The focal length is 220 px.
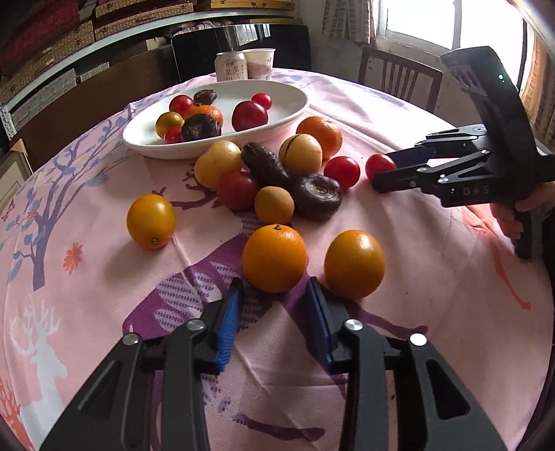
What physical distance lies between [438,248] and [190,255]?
188 millimetres

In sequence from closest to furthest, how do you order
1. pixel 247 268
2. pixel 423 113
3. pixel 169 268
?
pixel 247 268
pixel 169 268
pixel 423 113

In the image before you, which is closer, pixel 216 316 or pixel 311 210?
pixel 216 316

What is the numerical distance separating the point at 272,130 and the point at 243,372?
0.650ft

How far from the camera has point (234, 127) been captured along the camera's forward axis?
21.5 cm

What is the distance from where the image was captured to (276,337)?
10.8cm

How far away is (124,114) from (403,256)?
542 millimetres

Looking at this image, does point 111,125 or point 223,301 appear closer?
point 223,301

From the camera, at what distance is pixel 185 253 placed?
0.142 metres

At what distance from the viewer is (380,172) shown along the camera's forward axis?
172 mm

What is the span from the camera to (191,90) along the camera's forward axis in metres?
0.319

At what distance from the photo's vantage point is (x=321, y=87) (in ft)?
1.228

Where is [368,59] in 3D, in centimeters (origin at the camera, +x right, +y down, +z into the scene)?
(38.0, -69.5, 66.1)

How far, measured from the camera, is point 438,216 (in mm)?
160

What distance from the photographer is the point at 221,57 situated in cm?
32.2

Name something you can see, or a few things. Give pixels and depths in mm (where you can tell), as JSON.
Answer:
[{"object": "yellow-orange fruit", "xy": [151, 220], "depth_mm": 124}, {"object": "white oval plate", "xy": [284, 113]}]

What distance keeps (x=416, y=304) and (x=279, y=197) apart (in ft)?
0.381

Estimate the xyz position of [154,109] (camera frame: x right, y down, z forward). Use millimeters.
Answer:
(-198, -189, 277)
